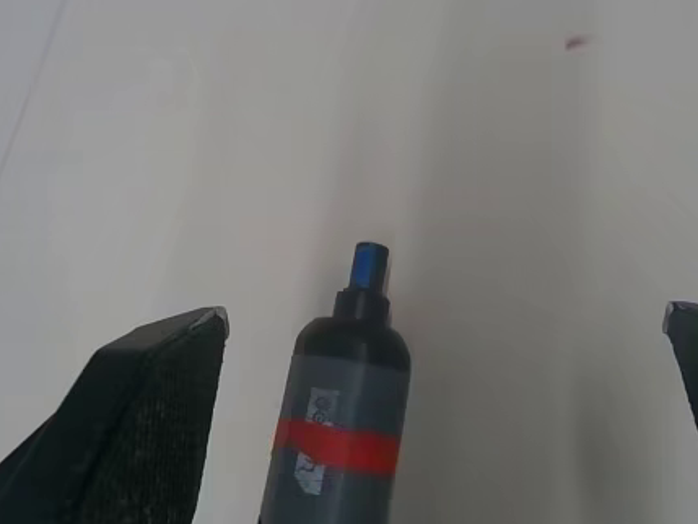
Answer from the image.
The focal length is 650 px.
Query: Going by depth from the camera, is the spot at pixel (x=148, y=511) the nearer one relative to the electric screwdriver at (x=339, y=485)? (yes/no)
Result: Yes
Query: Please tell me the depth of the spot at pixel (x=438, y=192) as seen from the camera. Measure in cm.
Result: 21.5 cm
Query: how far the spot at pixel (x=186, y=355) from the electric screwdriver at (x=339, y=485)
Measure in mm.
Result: 90 mm
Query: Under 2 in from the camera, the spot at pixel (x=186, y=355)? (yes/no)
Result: No
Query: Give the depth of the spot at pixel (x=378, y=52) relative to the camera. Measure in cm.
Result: 24.0 cm
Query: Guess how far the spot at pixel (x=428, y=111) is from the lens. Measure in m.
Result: 0.226 m
